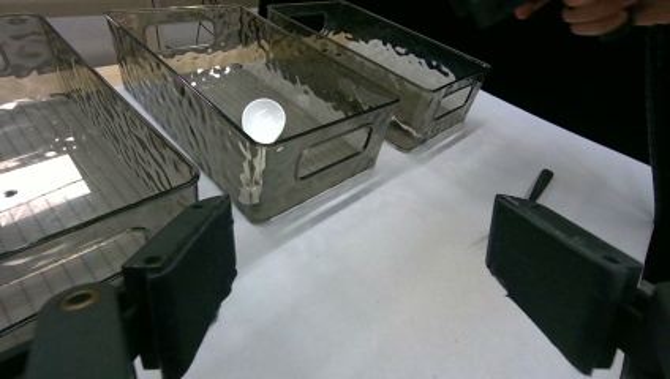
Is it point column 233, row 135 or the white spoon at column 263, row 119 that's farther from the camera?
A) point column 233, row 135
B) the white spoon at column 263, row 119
B) the white spoon at column 263, row 119
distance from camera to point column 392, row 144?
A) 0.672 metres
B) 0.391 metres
B) 0.391 metres
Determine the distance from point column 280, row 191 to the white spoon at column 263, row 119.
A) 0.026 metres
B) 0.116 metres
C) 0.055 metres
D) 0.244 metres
B) 0.116 metres
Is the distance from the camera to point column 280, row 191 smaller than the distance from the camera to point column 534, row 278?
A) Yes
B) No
B) No
